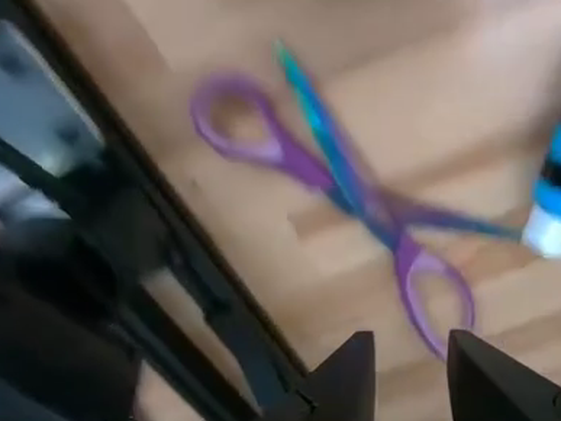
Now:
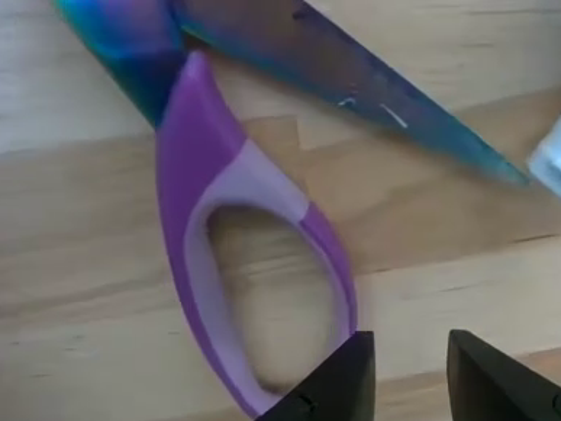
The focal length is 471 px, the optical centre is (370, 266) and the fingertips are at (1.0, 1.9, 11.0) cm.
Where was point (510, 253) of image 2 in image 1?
[529, 266]
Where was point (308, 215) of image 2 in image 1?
[445, 268]
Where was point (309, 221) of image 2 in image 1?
[447, 270]
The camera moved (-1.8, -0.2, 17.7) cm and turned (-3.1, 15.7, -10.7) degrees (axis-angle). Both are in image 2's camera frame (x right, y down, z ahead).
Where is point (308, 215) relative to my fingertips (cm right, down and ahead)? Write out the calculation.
Match in image 1: (445, 268)
Lens distortion: small
Corrected for the turn = (445, 268) rotated by (3.1, -15.7, 10.7) degrees = (317, 244)
Parallax in y = 244 - 215 = 29 px
Pixels from centre = 244 - 266 = -22 px
Depth = (focal length · move down - pixels from centre · move ahead) / parallax = (471 · (-0.2) - (-22) · 17.7) / 29 = (-94.2 - (-389.4)) / 29 = 295.2 / 29 = 10.2 cm
Right of the camera = (x - centre x) · depth / focal length = (308 - 370) · 10.2 / 471 = -1.3 cm
Down from the camera = (y - centre y) · depth / focal length = (215 - 266) · 10.2 / 471 = -1.1 cm
Offset = (right, down, depth) - fingertips = (-1.3, -1.1, 10.2) - (1.0, 1.9, 11.0) = (-2.3, -3.0, -0.8) cm
Between the fingers? no
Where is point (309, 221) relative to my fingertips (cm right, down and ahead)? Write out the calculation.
Match in image 1: (447, 270)
Lens distortion: small
Corrected for the turn = (447, 270) rotated by (3.1, -15.7, 10.7) degrees = (318, 247)
Parallax in y = 247 - 221 = 26 px
Pixels from centre = 247 - 266 = -19 px
Depth = (focal length · move down - pixels from centre · move ahead) / parallax = (471 · (-0.2) - (-19) · 17.7) / 26 = (-94.2 - (-336.3)) / 26 = 242.1 / 26 = 9.3 cm
Right of the camera = (x - centre x) · depth / focal length = (309 - 370) · 9.3 / 471 = -1.2 cm
Down from the camera = (y - centre y) · depth / focal length = (221 - 266) · 9.3 / 471 = -0.9 cm
Offset = (right, down, depth) - fingertips = (-1.2, -0.9, 9.3) - (1.0, 1.9, 11.0) = (-2.2, -2.8, -1.7) cm
Between the fingers? no
